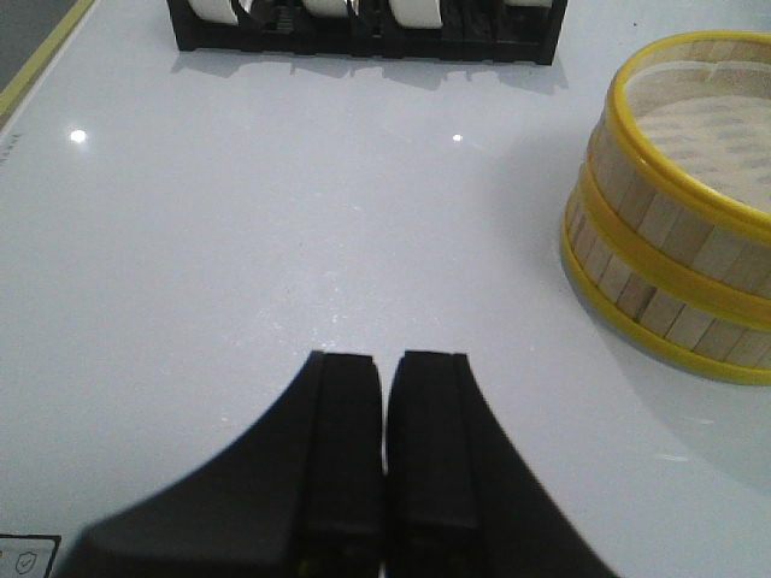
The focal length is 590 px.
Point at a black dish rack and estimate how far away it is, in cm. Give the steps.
Pixel: (494, 30)
Endpoints: (175, 32), (559, 32)
Span in the image = 559 - 175 = 384 px
Actual span: about 40.1 cm
Depth = focal length * actual span / span in the image = 590 * 40.1 / 384 = 61.6 cm
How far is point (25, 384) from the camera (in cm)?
36.8
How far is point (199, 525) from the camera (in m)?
0.066
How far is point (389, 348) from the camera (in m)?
0.393
